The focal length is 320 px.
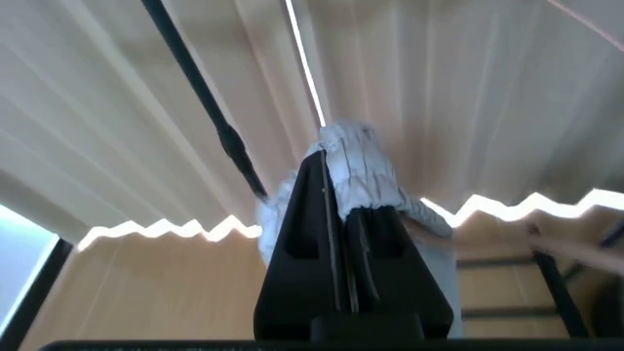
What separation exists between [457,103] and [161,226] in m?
1.29

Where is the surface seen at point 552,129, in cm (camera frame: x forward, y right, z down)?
(82.6, 63.7, -12.1)

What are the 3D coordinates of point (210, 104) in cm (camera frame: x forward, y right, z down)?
(43.5, -13.6, -9.7)

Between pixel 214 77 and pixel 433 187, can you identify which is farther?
pixel 433 187

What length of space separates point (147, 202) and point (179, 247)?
0.27 metres

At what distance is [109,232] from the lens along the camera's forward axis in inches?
61.25

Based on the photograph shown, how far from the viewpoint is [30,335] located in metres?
1.32

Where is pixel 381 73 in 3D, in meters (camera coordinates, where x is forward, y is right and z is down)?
(0.727, 0.165, -0.234)

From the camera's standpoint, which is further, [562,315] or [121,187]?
[121,187]

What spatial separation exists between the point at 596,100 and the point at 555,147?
6.37 inches

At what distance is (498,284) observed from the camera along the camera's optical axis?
1.02 metres

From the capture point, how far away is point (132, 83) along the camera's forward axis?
77.8 centimetres

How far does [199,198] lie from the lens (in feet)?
4.00

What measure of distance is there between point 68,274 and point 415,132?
164.5 cm

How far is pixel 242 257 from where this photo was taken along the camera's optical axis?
1297 mm

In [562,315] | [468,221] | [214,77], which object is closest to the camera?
[214,77]

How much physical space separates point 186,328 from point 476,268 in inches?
41.88

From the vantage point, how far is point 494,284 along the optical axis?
3.372 ft

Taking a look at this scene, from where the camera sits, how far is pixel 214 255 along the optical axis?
52.55 inches

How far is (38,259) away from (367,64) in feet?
5.38

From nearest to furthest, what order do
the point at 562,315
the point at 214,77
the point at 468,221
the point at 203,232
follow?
the point at 214,77 < the point at 562,315 < the point at 468,221 < the point at 203,232

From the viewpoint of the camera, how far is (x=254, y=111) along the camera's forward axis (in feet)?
2.78

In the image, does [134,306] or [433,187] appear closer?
[433,187]
